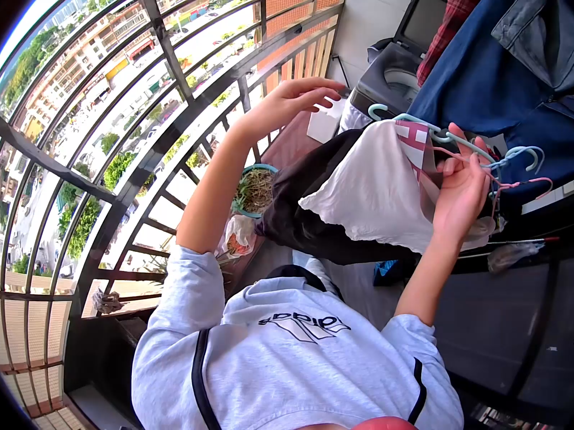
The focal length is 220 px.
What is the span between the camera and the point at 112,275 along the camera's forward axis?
64.2 centimetres

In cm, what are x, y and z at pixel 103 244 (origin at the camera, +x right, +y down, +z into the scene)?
(-63.1, 9.9, 55.8)

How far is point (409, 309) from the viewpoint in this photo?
1.104ft

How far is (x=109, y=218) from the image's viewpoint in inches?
21.12

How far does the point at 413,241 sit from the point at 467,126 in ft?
0.931

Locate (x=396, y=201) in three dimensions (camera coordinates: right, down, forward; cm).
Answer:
(17.9, -2.2, 33.2)

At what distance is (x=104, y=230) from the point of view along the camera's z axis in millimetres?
538

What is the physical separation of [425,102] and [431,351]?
0.471m

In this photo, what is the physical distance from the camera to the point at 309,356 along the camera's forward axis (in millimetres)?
231

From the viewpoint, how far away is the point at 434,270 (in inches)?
10.67

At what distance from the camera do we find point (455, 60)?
0.224 meters

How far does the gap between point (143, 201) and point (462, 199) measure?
34.16 inches

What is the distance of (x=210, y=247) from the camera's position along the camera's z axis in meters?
0.357

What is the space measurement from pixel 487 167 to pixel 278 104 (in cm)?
30.6

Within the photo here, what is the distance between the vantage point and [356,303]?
1464 millimetres

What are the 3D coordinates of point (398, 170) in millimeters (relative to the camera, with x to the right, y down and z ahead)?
(149, -60, 268)

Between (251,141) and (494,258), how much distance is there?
4.442ft

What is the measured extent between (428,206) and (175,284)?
0.395 metres
